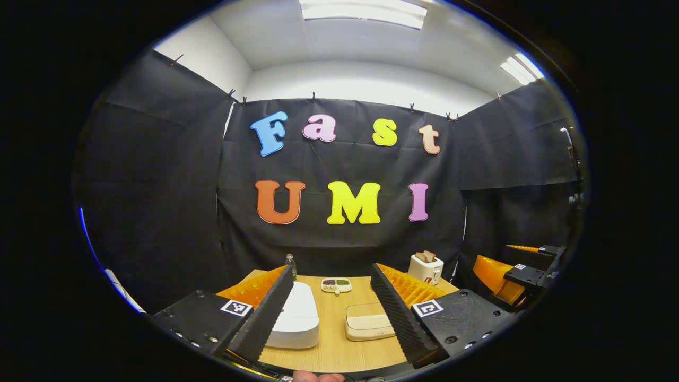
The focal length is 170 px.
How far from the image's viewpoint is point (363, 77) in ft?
4.333

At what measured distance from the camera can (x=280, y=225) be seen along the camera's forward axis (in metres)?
0.965

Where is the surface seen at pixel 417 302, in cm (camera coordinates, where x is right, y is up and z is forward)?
(4.8, -7.5, 7.4)

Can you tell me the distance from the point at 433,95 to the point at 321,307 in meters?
2.197

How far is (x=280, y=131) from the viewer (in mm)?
1001

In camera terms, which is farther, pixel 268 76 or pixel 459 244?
pixel 268 76

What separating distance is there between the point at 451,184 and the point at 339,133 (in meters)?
0.906

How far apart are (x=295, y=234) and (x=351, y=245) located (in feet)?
1.162

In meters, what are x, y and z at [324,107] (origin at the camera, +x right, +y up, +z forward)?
(-0.101, 0.681, 1.047)

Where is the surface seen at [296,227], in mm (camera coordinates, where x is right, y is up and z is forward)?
(-253, -238, 978)

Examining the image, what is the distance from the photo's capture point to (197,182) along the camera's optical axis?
707 mm

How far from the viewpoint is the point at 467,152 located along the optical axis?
3.322ft

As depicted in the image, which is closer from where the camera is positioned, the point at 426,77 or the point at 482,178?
the point at 482,178

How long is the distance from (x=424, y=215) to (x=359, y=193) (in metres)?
0.483

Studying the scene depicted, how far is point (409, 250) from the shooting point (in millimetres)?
1017

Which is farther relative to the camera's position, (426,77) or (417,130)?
(426,77)

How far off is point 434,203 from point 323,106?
1.090 m

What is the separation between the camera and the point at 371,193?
1.058 m

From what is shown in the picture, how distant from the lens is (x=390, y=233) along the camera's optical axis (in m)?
1.025

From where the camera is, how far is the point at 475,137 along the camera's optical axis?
0.930m

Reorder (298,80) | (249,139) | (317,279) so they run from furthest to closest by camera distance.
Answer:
1. (298,80)
2. (249,139)
3. (317,279)

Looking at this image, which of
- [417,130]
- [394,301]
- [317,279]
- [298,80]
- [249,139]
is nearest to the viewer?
[394,301]

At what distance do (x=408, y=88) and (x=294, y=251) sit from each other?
1945mm
